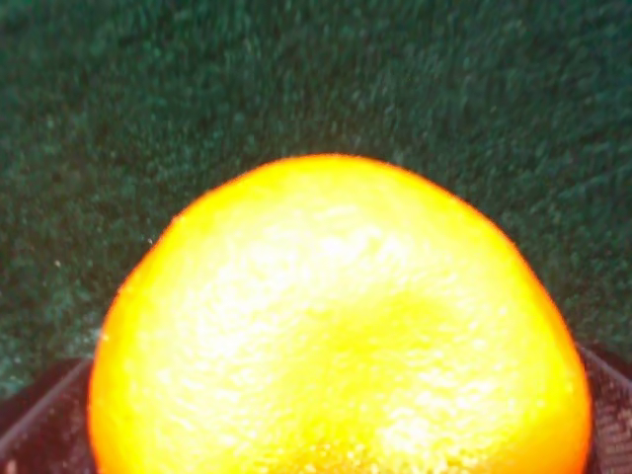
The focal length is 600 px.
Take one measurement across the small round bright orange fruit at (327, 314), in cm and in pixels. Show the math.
Actual span: about 6.5 cm
Endpoints: (108, 314), (559, 314)
Span in the image = 559 - 108 = 451 px
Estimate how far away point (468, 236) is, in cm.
8.4
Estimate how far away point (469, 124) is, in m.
0.14
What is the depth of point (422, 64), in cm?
13.7
